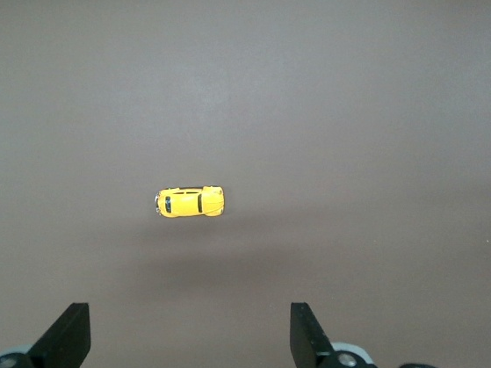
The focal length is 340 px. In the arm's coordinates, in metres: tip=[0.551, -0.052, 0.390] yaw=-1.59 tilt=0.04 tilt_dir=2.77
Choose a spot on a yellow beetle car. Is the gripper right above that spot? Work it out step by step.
Yellow beetle car: pixel (176, 202)
Where the gripper would land: (210, 187)
Offset right in the picture ≈ -0.052 m
Offset up in the picture ≈ -0.018 m
Picture right, in the arm's axes = (cos(yaw), sin(yaw)) = (cos(-1.59), sin(-1.59)) = (-0.019, -1.000)
Picture up, in the arm's axes = (-sin(yaw), cos(yaw)) = (1.000, -0.019)
Move = offset right × picture right + offset up × picture up = -0.052 × (-0.019, -1.000) + (-0.018) × (1.000, -0.019) = (-0.017, 0.052) m
New position = tip + move = (0.551, -0.052) + (-0.017, 0.052) = (0.534, 0.000) m
Distance to move = √((-0.017)² + 0.052²) = 0.055 m
Lined up (within 0.02 m)? 0.055 ≥ 0.02, so no
